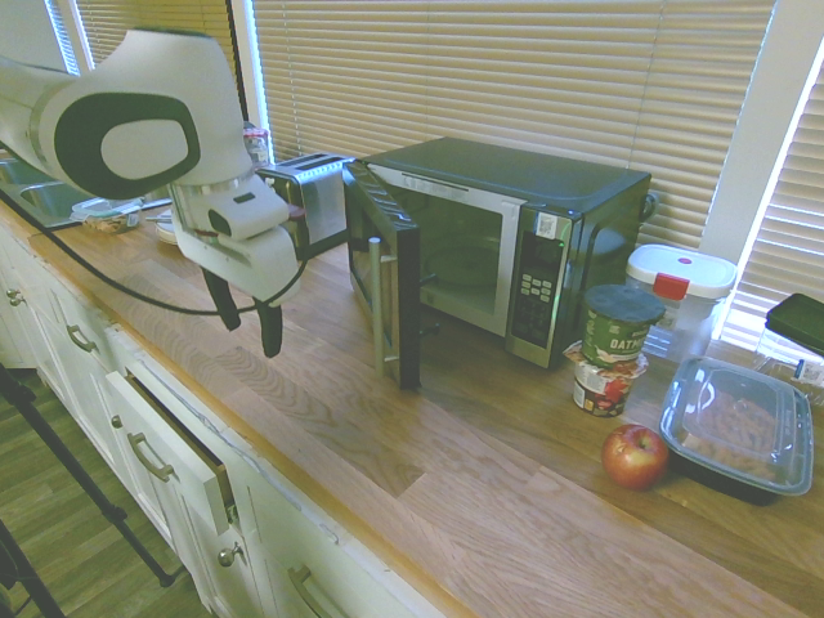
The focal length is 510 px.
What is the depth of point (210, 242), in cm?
56.1
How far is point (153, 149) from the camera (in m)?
0.416
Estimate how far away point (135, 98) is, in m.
0.400
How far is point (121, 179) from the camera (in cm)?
40.7
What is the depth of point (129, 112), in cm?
39.2
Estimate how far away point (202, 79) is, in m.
0.443
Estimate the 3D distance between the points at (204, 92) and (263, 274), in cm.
17.0
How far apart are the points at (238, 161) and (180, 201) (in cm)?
6.9
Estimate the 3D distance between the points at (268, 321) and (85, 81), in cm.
27.7
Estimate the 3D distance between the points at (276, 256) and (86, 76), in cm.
20.7
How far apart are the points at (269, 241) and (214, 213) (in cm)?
5.6
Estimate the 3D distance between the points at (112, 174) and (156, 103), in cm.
6.7
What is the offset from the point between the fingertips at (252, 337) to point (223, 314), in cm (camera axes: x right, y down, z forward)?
-3.8, -2.9, 0.3
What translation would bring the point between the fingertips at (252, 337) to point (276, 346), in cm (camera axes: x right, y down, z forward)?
3.8, 0.9, -3.2
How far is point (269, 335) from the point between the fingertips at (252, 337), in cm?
6.3
